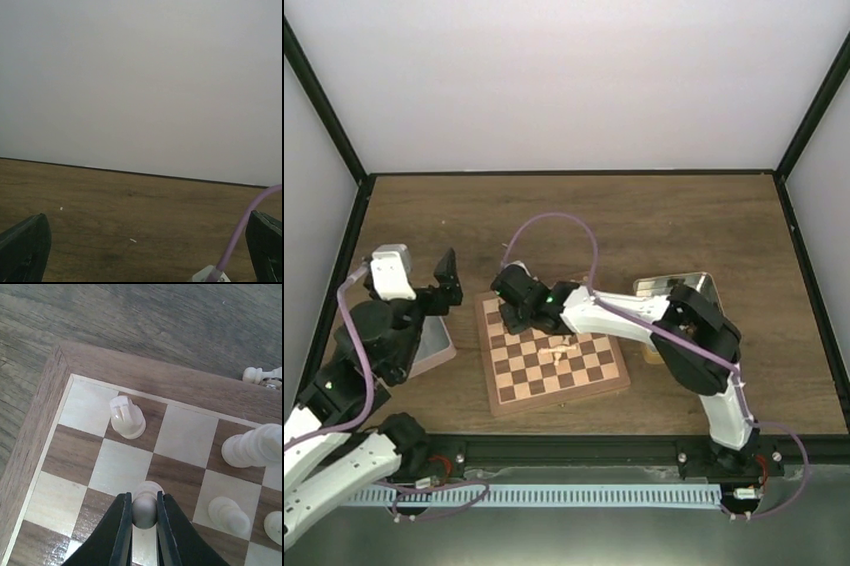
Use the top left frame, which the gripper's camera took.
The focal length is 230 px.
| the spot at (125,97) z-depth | 0.62 metres |
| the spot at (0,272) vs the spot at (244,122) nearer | the spot at (0,272) |
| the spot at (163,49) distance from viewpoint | 0.57 metres |
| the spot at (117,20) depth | 0.53 metres |
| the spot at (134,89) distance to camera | 0.61 metres |
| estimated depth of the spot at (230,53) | 0.58 metres |
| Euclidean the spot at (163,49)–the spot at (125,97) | 0.16 metres |
